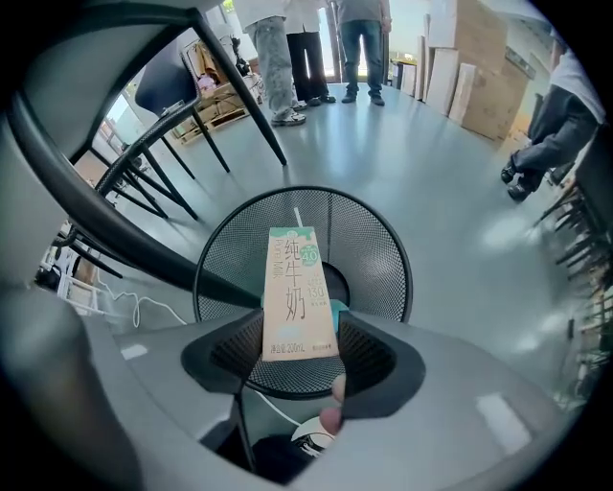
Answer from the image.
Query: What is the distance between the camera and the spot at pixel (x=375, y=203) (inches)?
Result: 18.5 in.
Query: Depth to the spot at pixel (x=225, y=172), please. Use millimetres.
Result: 742 mm.
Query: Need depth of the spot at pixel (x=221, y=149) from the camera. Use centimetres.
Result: 93.6 cm.
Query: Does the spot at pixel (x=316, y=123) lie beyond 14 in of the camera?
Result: Yes.
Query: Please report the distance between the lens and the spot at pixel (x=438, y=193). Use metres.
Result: 0.453 m.
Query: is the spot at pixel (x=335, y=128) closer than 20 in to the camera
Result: No.
